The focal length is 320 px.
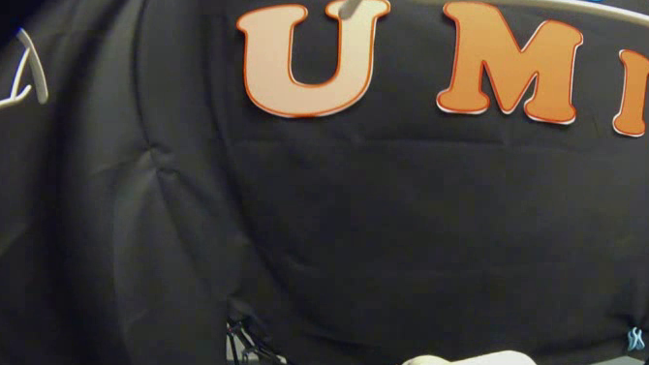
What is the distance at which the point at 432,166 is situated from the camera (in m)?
0.65

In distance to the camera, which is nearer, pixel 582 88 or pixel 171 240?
pixel 582 88

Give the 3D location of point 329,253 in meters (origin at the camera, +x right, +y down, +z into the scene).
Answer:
(0.010, 0.204, 0.778)

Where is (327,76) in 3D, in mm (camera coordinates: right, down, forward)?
(-5, -257, 637)

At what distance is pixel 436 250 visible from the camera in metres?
0.71

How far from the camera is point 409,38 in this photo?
1.878ft

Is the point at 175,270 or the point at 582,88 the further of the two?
the point at 175,270

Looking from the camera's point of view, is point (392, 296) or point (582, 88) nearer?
point (582, 88)

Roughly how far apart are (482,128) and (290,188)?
1.532 ft

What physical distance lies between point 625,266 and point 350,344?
0.96 metres

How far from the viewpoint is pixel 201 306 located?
0.73 metres

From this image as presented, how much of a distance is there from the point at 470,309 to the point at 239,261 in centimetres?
68.6

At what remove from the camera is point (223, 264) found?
32.05 inches

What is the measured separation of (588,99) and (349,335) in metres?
1.02

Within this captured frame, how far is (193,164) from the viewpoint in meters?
0.74

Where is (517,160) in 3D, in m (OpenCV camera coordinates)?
(0.426, -0.071, 0.599)

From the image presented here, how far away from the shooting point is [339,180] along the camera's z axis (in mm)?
710

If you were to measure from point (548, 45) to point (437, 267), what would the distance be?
2.261 feet

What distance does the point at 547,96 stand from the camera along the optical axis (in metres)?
0.54

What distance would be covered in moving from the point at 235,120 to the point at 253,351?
744 millimetres

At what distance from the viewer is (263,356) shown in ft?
2.80
